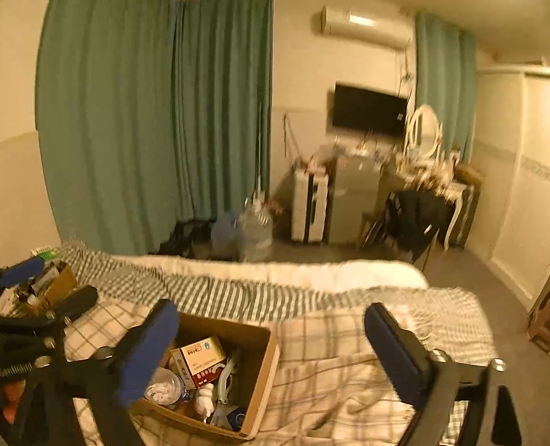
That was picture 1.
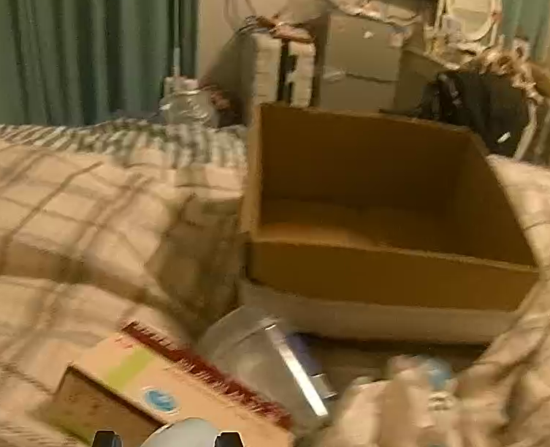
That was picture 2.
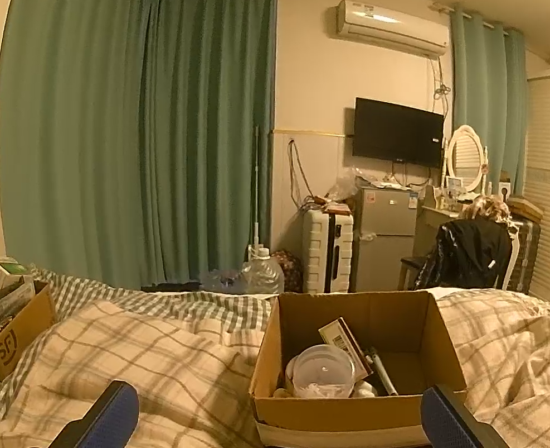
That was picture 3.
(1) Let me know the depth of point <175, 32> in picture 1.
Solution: ~1.71m
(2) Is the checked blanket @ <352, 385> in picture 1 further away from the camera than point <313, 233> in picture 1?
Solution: no
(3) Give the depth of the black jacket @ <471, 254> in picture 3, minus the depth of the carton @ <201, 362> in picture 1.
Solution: 1.05m
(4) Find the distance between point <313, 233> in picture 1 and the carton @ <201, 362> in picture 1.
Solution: ~1.82m
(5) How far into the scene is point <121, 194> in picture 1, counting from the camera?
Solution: ~1.38m
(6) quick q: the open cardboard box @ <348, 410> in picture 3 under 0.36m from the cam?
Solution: yes
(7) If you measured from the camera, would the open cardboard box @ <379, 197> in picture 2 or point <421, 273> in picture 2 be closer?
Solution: point <421, 273> in picture 2
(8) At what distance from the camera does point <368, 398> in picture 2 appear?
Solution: ~0.23m
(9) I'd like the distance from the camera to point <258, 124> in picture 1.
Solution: ~2.22m
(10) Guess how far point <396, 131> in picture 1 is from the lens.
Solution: ~2.08m
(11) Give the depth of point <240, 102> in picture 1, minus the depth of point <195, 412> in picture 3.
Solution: 1.79m
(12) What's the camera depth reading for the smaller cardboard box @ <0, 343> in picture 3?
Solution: ~0.40m
